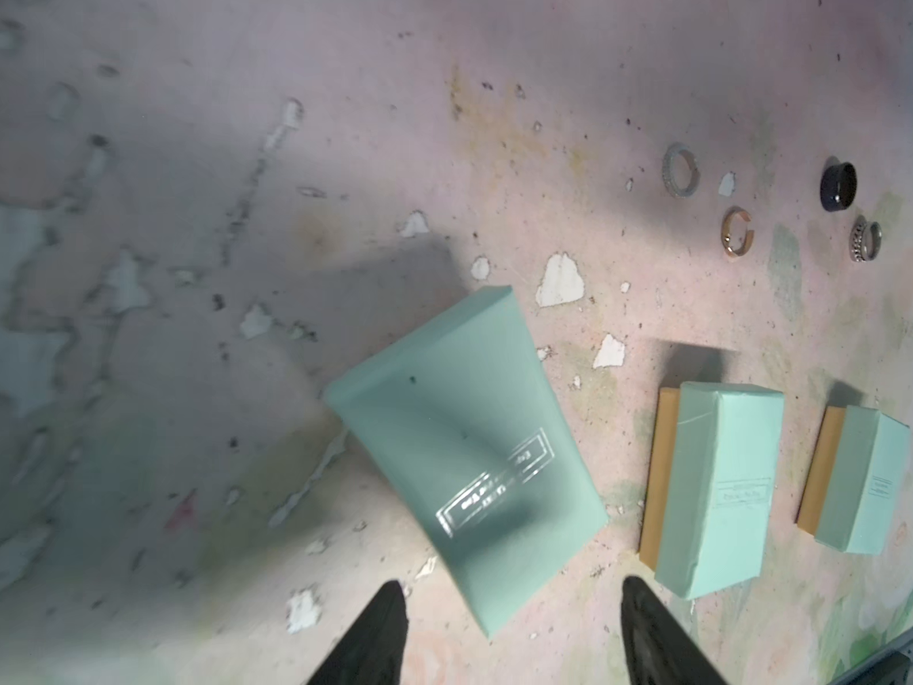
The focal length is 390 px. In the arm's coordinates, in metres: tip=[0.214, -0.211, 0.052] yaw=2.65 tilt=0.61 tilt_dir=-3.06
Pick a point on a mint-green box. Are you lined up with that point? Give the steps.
Mint-green box: at (450, 407)
Going straight down, the gripper lands at: (496, 564)
Gap right in the picture ≈ -0.011 m
Gap up in the picture ≈ 0.041 m
Picture right, in the arm's axes = (cos(yaw), sin(yaw)) = (cos(2.65), sin(2.65)) = (-0.882, 0.472)
Picture up, in the arm's axes = (-sin(yaw), cos(yaw)) = (-0.472, -0.882)
Move = gap right · picture right + gap up · picture up = -0.011 · (-0.882, 0.472) + 0.041 · (-0.472, -0.882) = (-0.010, -0.041) m
Target = tip + move = (0.214, -0.211) + (-0.010, -0.041) = (0.204, -0.252) m
Distance to move = √((-0.010)² + (-0.041)²) = 0.042 m
Lined up (within 0.02 m)? 0.042 ≥ 0.02, so no
